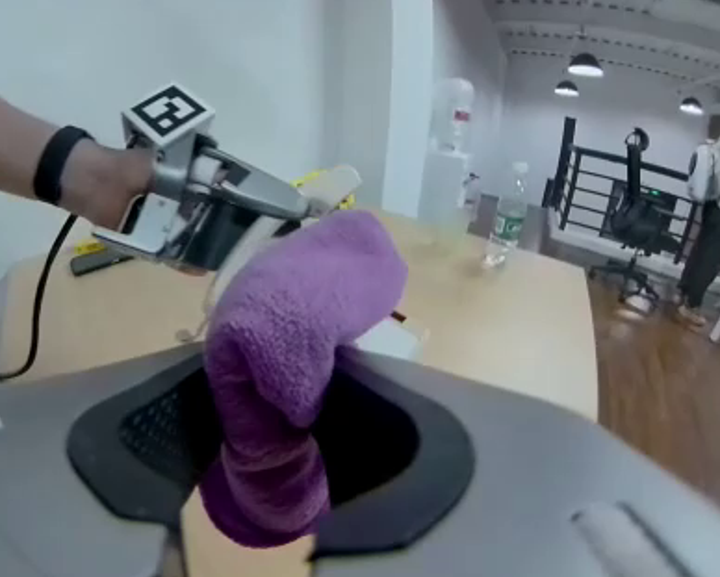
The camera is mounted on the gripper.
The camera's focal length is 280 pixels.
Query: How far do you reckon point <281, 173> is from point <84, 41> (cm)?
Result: The distance from point <281, 173> to point <84, 41> is 80.6 centimeters.
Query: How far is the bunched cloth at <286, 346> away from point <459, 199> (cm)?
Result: Going straight from the bunched cloth at <286, 346> to point <459, 199> covers 201.1 centimeters.
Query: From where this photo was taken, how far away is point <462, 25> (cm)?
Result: Along the camera's viewing axis, point <462, 25> is 240.3 centimeters out.
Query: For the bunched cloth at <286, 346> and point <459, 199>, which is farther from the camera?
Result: Of the bunched cloth at <286, 346> and point <459, 199>, the one with the larger depth is point <459, 199>.
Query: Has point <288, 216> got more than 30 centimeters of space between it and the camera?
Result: no
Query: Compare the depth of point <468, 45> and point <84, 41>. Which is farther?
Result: Between point <468, 45> and point <84, 41>, the object deeper in the scene is point <468, 45>.
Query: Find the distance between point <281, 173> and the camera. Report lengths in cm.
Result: The distance between the lens and point <281, 173> is 100.4 centimeters.
